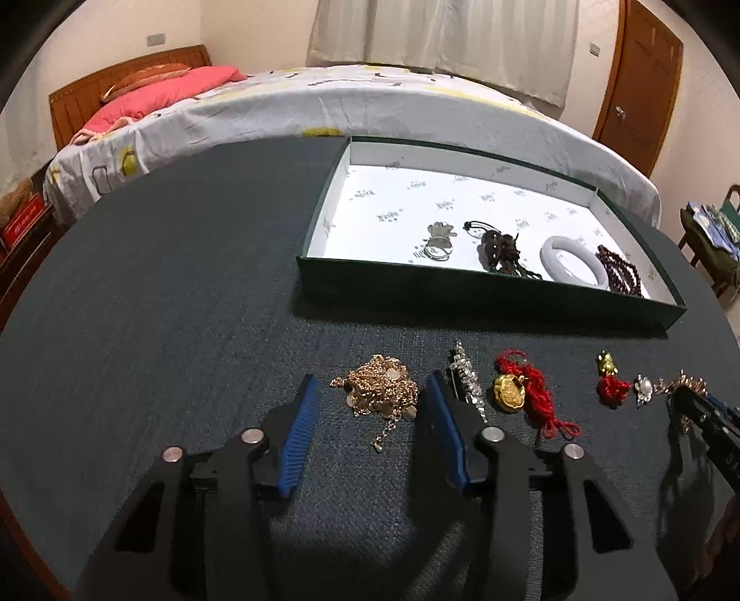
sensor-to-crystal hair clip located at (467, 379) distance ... 12.4 cm
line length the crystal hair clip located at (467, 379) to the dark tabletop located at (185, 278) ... 19.0 cm
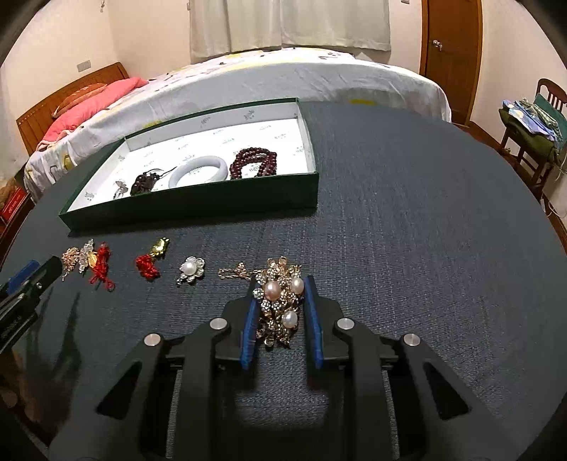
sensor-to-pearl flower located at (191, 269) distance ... 14.2 cm
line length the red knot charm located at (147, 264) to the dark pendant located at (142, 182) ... 13.0 cm
